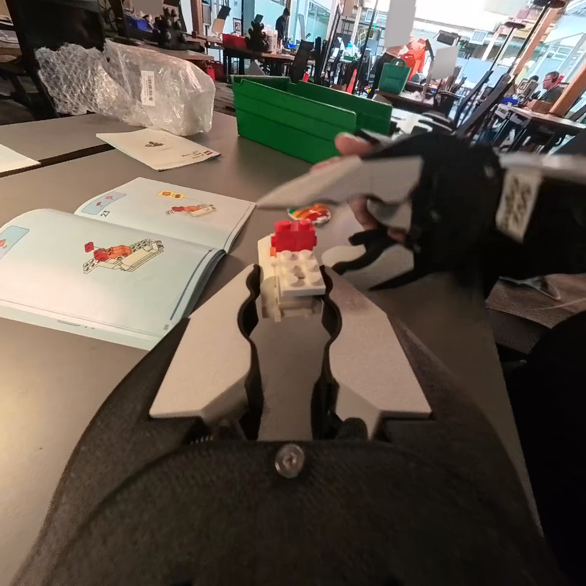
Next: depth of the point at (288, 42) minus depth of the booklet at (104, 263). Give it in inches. Roughly 176.2 inches farther from the camera.
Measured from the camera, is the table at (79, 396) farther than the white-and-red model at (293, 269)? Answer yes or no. yes
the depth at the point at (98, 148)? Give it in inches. It's about 15.6 inches away.
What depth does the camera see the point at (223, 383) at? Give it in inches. Roughly 2.7 inches.
